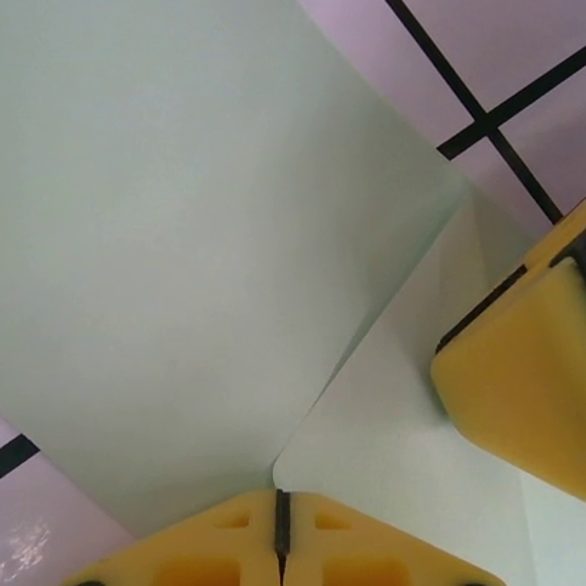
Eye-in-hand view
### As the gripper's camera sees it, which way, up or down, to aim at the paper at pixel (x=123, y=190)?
up

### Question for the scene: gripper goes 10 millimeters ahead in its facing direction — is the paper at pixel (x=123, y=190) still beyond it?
yes

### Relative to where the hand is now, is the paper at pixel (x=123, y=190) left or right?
left

